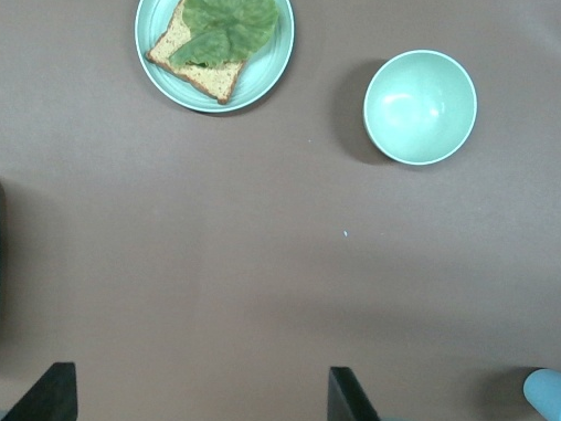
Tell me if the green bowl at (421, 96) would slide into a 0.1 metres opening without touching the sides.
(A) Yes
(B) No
(B) No
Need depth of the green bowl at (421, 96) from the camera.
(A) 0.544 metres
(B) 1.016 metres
(A) 0.544 metres
